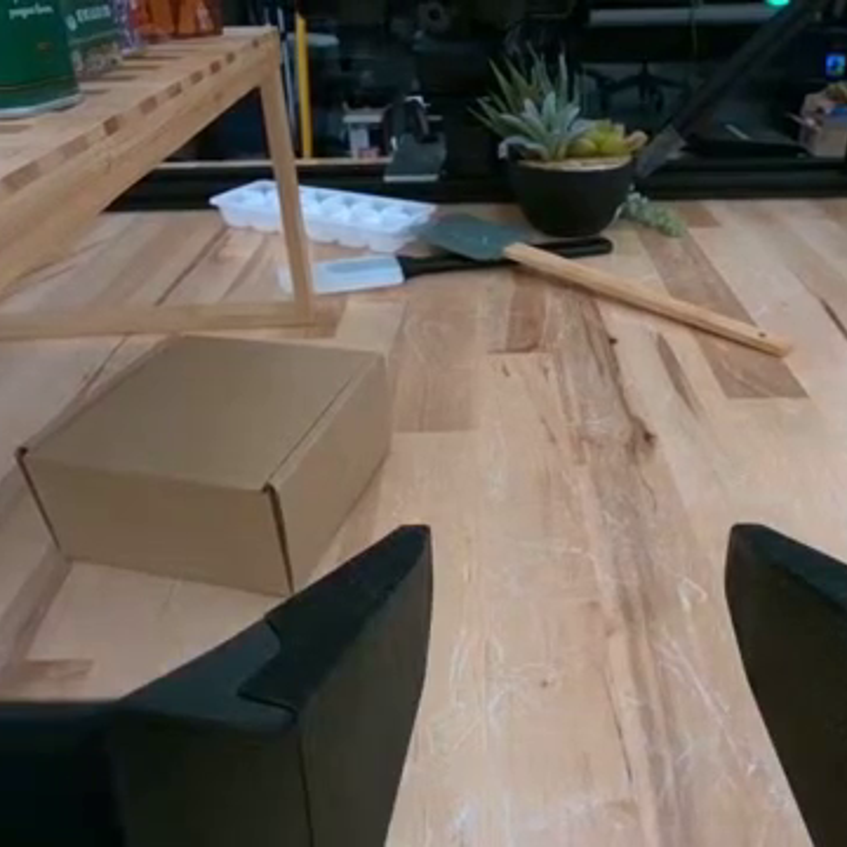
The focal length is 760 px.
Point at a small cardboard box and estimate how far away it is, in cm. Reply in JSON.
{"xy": [201, 471], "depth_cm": 28.1}
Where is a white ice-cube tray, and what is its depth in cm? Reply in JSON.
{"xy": [354, 219], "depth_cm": 64.0}
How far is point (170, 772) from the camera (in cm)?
4.1
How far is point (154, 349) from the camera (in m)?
0.357
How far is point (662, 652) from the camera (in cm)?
27.5
